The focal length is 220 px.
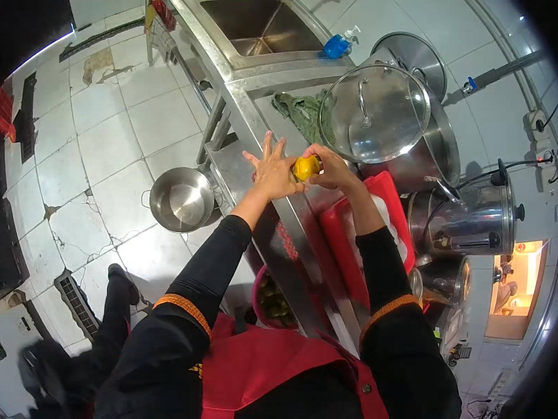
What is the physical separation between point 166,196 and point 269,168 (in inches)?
35.24

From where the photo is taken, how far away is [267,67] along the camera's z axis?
51.0 cm

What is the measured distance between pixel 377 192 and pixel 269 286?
0.681 m

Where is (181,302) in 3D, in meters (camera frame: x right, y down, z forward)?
(-0.121, 0.120, 0.235)

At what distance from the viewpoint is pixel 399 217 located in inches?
20.54

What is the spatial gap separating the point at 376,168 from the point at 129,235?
1.233m

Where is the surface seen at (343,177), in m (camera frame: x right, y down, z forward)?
(0.114, -0.056, 0.367)

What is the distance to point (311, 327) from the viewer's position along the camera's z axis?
83.2 cm

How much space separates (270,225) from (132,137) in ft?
3.373

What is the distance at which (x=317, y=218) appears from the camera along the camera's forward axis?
501 mm

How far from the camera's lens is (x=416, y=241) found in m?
0.570

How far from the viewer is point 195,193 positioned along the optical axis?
45.15 inches

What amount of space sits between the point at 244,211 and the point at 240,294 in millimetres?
1010

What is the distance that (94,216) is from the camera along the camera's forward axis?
0.906 m

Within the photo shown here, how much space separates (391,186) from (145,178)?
1232 millimetres

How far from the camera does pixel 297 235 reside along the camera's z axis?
504mm

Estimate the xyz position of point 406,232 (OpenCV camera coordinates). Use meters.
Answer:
(0.361, 0.064, 0.527)

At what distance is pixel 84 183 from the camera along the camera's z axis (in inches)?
34.78
